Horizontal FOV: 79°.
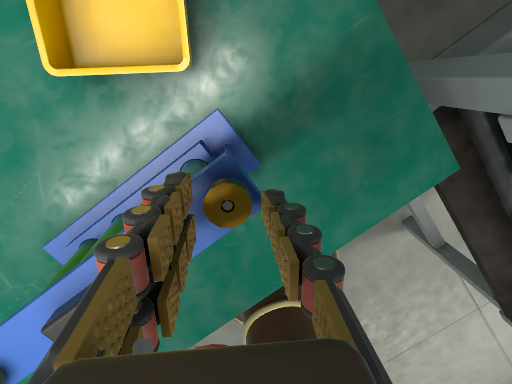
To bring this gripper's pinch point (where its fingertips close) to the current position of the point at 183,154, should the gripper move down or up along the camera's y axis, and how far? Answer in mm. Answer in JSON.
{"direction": "up", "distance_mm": 56}

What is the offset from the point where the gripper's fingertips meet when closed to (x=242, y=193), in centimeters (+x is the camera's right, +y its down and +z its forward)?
(0.7, -1.4, 1.8)

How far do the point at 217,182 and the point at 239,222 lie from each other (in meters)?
0.028

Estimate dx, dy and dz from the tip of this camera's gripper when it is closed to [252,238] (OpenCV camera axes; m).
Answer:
(0.011, 0.045, 0.231)

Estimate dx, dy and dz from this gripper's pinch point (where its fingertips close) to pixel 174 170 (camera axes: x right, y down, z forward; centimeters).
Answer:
(-7.1, -3.8, 16.2)

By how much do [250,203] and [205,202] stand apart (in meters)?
0.027

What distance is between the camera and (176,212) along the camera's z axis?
0.136m

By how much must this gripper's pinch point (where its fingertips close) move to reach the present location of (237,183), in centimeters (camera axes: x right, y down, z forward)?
(0.4, -2.0, 1.8)

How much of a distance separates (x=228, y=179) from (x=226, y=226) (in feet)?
0.096

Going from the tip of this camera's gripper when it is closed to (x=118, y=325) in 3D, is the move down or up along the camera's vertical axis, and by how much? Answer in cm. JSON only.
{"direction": "down", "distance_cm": 2.0}

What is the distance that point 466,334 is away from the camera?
5.236 feet

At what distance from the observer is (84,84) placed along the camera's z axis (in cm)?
32.1

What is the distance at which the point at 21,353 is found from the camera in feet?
0.773

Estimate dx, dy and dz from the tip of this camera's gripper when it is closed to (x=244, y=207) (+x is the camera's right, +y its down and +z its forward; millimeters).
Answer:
(8, -6, 21)

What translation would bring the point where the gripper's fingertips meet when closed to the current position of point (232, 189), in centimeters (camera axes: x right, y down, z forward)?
(0.1, -1.7, 1.6)

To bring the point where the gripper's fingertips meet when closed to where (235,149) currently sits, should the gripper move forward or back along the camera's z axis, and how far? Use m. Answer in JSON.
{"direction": "forward", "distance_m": 0.181}

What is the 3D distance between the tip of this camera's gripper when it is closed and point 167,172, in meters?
0.184

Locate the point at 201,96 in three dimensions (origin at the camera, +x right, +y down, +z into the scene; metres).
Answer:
(-0.059, -0.103, 0.334)

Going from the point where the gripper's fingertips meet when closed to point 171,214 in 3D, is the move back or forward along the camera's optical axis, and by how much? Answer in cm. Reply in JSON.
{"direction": "back", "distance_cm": 3.8}

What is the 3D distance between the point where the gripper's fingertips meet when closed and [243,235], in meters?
0.232
